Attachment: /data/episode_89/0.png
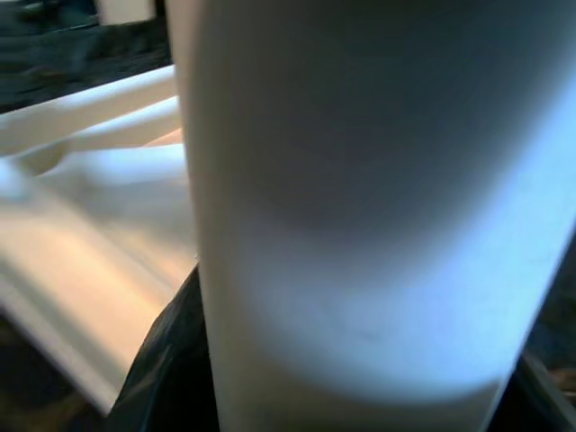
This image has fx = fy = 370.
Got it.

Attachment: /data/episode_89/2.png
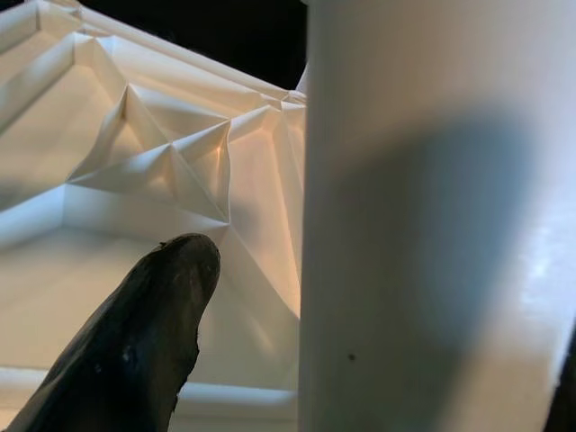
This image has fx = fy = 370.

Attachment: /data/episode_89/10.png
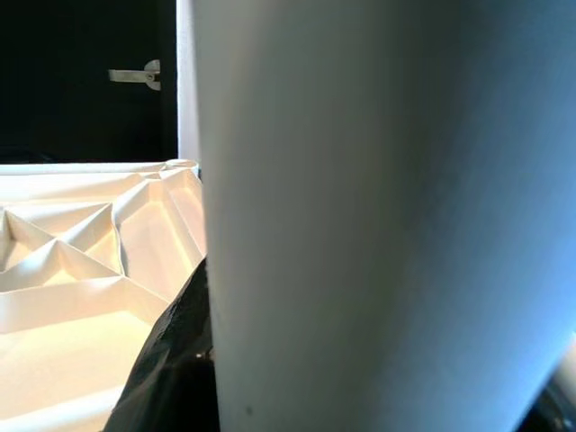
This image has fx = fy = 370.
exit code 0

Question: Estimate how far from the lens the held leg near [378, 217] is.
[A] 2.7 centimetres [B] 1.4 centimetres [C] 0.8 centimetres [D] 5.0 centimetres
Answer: D

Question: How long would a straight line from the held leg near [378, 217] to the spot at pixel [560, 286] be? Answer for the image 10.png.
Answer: 3.1 centimetres

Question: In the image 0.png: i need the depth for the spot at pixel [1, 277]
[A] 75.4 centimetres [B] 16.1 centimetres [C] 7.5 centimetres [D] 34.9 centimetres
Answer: B

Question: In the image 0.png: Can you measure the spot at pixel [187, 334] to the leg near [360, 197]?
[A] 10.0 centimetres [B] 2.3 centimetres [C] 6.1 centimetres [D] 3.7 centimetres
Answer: D

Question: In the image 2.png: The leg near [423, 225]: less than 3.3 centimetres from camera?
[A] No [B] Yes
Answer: A

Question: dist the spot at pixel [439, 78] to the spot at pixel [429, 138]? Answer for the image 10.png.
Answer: 0.7 centimetres

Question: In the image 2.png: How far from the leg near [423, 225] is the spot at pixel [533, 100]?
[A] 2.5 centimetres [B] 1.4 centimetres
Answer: A

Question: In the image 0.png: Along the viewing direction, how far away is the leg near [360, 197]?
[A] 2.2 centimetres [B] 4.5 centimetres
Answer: B

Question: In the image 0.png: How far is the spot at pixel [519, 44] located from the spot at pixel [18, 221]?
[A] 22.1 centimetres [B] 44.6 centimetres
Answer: A

